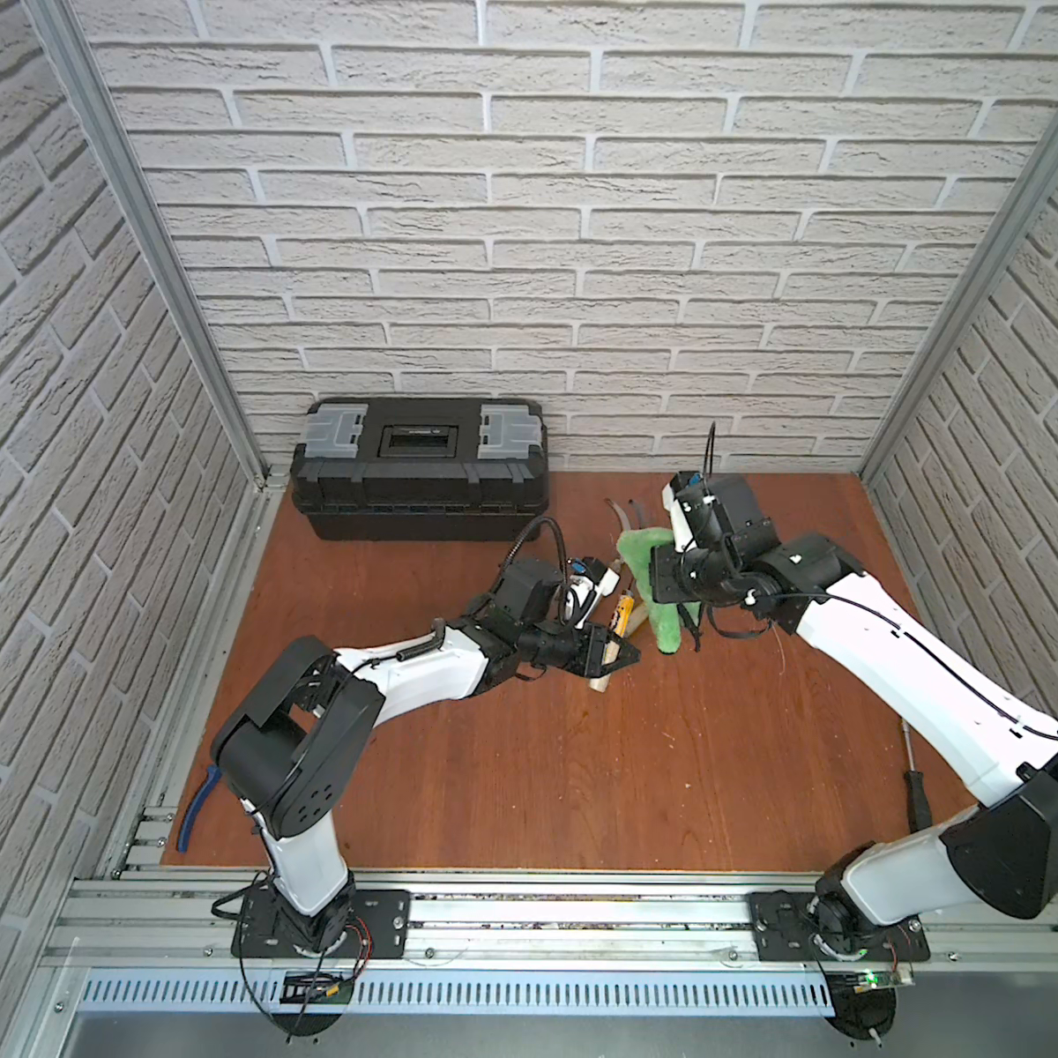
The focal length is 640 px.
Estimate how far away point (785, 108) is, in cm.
79.3
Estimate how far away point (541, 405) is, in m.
1.143
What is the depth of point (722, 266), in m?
0.962
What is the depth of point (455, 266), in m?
0.961
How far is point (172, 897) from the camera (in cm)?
78.3
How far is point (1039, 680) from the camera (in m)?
0.848
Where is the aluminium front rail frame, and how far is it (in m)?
(477, 943), 0.745 m
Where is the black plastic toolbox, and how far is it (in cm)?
(363, 469), 99.6 cm
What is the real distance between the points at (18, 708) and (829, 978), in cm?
94.2
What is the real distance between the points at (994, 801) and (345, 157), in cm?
96.8
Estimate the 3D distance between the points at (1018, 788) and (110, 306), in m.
1.067
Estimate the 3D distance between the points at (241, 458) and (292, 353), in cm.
25.2
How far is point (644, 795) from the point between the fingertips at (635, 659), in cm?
18.7
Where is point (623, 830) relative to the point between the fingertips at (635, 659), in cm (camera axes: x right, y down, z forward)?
-1.7, 22.1, -1.1
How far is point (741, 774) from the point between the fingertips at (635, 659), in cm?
22.6
